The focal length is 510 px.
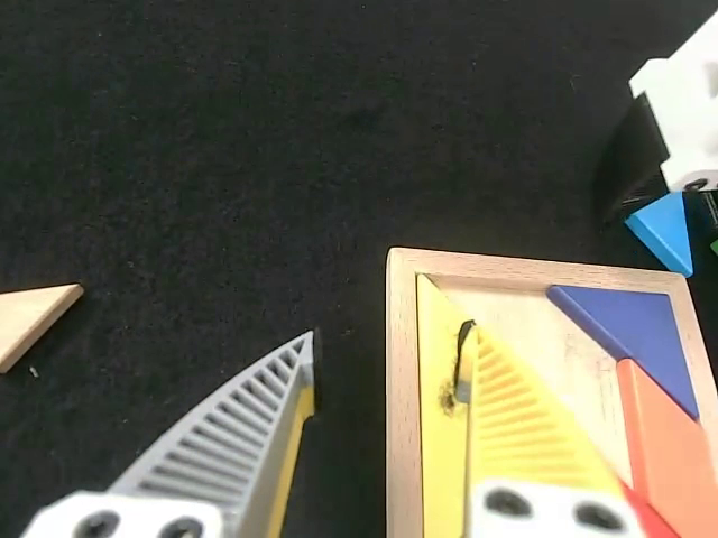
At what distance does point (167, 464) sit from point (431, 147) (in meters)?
0.173

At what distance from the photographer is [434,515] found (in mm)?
158

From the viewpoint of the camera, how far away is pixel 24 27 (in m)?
0.222

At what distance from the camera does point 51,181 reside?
0.196 meters

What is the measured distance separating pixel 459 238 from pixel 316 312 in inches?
2.57

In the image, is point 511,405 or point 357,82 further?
point 357,82

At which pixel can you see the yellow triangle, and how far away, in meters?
[435, 370], 0.177 meters

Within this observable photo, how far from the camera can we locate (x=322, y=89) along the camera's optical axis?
0.228 m

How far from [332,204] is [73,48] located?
13.2cm

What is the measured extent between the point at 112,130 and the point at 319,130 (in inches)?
3.29

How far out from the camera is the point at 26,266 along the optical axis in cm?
18.2

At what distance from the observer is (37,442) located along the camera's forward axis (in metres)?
0.160

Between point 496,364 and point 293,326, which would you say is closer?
point 496,364

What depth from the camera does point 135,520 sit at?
0.231 ft

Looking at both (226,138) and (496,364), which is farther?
(226,138)

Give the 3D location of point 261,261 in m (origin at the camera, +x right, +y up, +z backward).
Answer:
(-0.032, 0.000, -0.193)

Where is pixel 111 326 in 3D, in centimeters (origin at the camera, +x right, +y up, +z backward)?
(-8.1, -2.2, -17.7)

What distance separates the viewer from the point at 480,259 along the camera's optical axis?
0.655ft
